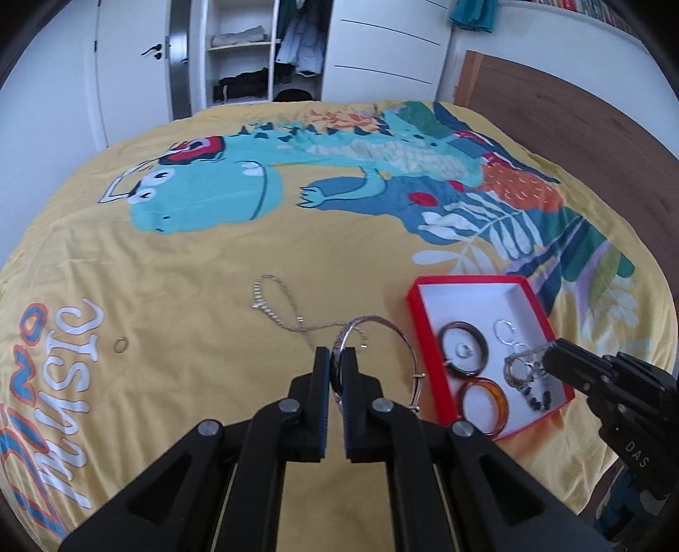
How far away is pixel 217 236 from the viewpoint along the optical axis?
352mm

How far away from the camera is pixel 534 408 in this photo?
23.4 cm

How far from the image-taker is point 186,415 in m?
0.201

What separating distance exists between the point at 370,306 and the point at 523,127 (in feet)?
3.814

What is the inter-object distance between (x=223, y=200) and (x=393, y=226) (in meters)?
0.298

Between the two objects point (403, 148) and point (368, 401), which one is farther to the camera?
point (403, 148)

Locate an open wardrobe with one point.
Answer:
(251, 55)

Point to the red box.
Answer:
(463, 281)

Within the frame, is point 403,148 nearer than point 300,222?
No

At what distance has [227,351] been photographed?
25.3cm

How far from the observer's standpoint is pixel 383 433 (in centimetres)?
6.9

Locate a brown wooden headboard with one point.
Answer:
(565, 115)

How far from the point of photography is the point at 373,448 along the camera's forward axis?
2.54 inches

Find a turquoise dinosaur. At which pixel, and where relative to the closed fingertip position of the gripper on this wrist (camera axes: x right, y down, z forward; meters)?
(204, 191), offset (-0.252, -0.216, 0.299)

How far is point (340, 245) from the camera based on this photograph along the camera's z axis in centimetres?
36.8

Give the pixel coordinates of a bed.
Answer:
(178, 272)

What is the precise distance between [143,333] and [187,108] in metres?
1.896

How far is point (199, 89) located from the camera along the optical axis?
92.8cm

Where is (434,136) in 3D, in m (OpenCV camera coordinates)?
(0.350, -0.536, 0.771)

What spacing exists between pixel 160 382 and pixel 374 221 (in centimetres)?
37.3

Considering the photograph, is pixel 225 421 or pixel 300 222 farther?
pixel 300 222

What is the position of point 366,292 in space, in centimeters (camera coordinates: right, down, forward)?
(3.7, 0.8, 32.1)
